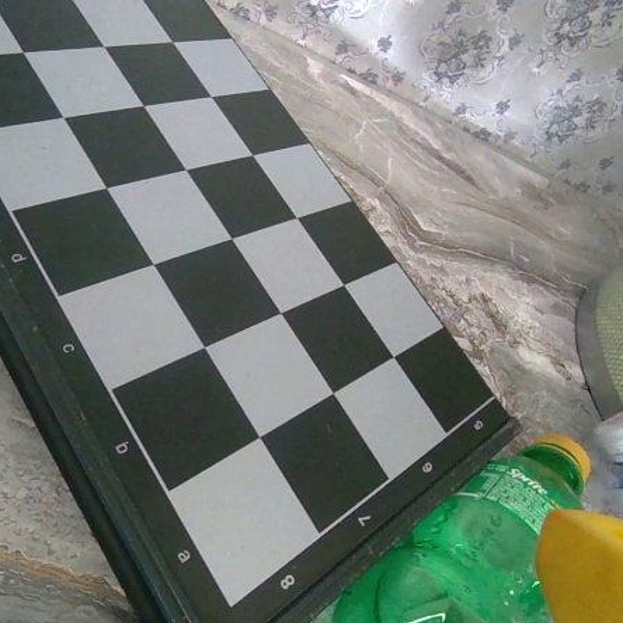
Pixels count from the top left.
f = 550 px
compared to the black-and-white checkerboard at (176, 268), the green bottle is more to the right in this shot.
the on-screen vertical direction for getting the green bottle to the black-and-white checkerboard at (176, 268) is up
